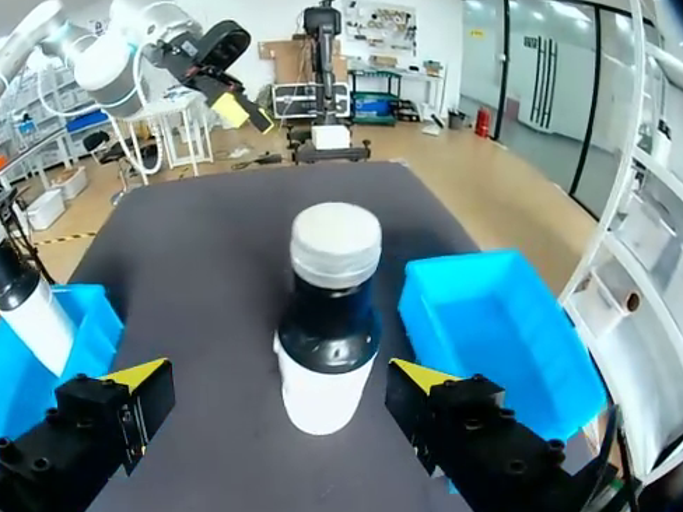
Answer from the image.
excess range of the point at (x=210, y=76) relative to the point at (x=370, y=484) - 0.121 m
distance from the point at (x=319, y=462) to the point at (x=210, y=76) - 0.463 m
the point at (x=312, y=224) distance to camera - 0.127 m
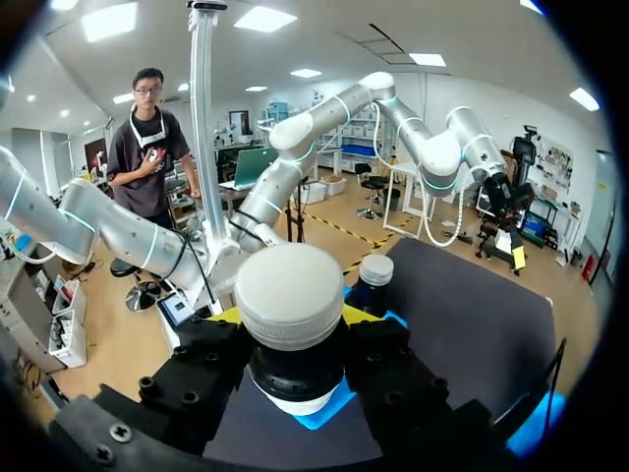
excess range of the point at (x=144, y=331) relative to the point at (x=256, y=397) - 0.844 m
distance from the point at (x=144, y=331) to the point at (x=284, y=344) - 1.730 m
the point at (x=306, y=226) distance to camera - 2.384 m
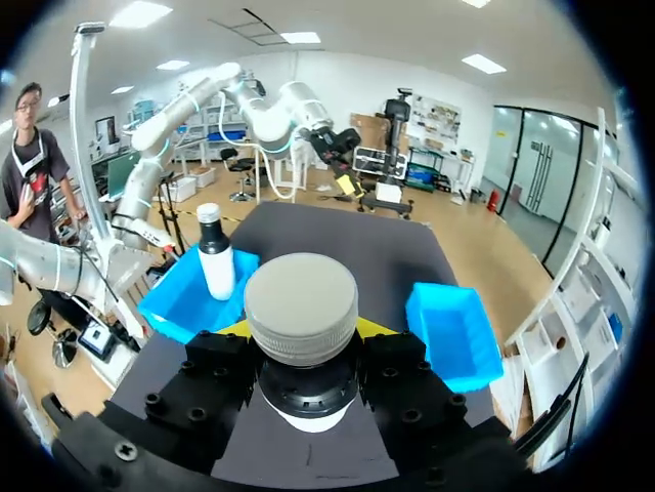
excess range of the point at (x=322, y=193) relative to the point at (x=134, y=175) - 2.487 m
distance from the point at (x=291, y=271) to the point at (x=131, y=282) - 0.663 m
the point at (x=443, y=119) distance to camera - 3.476 m
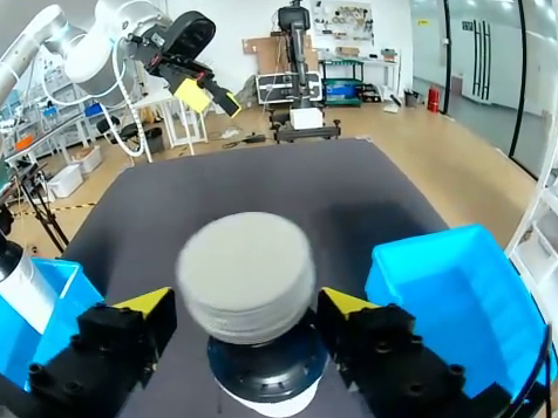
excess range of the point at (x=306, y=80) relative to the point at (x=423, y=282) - 1.942 m
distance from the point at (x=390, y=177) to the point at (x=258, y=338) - 0.479 m
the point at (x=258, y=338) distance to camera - 0.070 m
